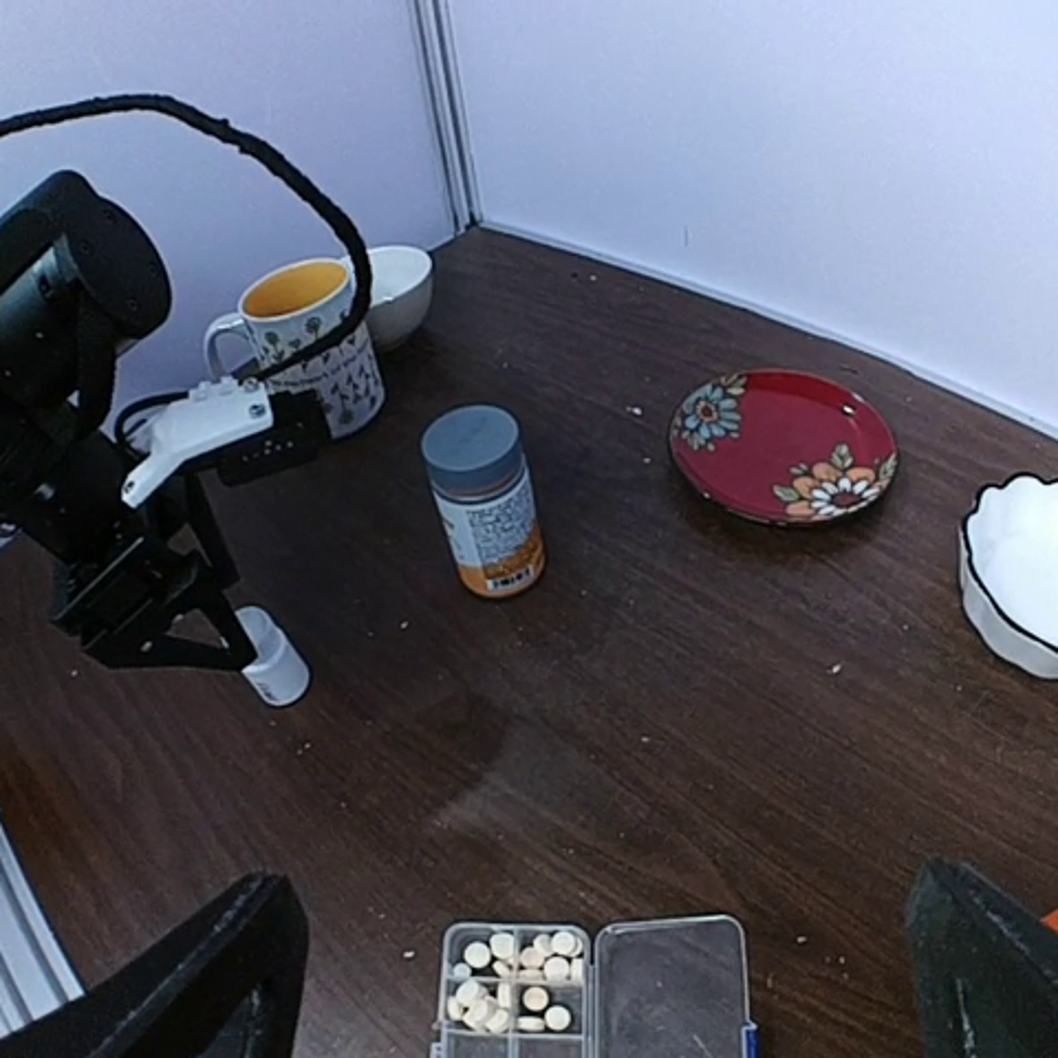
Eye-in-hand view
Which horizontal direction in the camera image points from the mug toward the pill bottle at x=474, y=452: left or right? right
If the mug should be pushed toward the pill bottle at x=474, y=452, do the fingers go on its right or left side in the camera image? left
